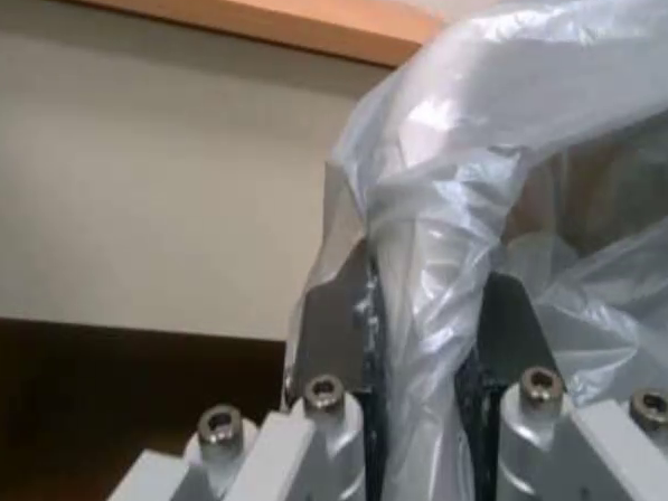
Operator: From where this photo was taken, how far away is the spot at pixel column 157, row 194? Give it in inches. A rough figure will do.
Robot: 13 inches
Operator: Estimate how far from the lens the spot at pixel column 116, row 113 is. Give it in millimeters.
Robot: 321 millimeters
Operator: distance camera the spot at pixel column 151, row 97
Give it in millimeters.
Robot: 321 millimeters
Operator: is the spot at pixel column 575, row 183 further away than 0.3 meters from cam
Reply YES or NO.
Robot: NO
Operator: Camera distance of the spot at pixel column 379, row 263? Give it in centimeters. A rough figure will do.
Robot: 13 centimeters
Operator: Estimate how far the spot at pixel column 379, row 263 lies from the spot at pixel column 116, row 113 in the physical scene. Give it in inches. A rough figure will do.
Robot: 10 inches
